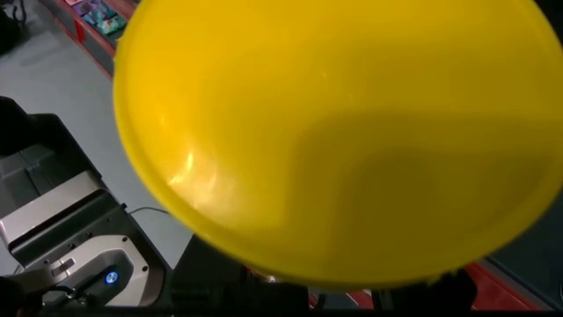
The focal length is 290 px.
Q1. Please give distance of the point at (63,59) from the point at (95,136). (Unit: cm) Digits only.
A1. 75.1

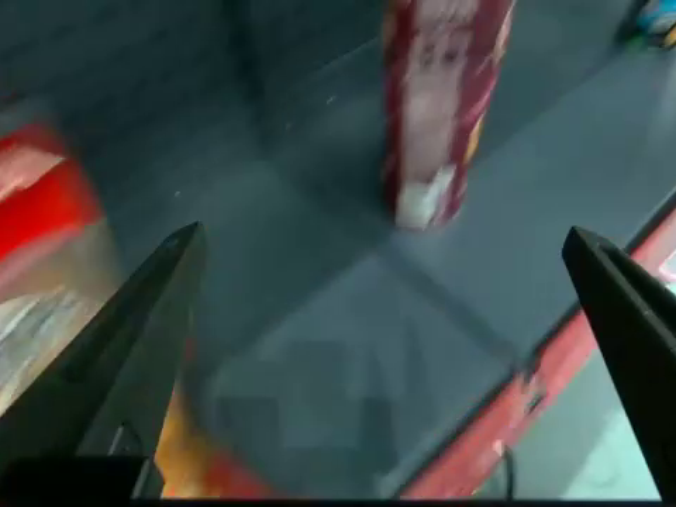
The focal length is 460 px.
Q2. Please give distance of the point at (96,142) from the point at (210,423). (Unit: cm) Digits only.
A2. 21.0

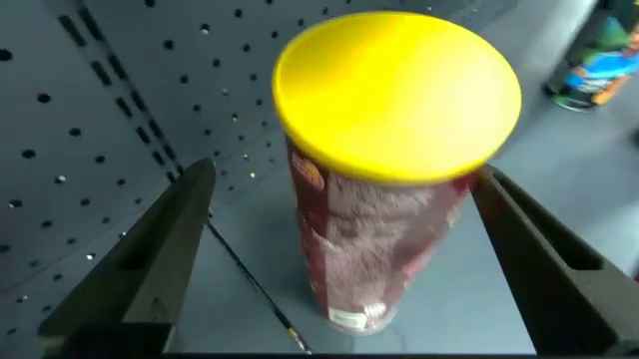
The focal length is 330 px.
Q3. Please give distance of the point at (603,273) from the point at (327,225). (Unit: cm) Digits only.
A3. 7.7

